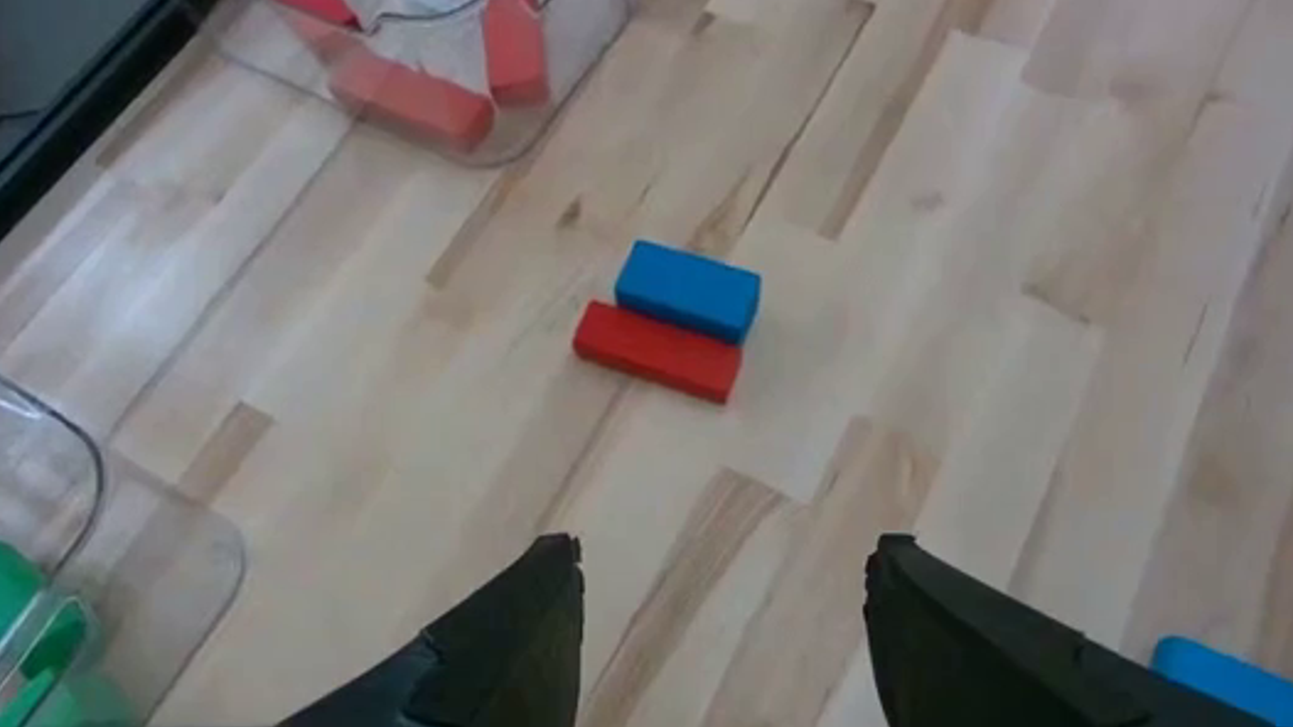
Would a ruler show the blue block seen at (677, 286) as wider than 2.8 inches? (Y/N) N
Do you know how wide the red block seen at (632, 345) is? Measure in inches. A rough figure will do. 1 inch
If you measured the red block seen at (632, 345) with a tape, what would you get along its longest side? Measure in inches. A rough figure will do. 3 inches
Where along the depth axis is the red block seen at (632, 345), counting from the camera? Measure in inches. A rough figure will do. 14 inches
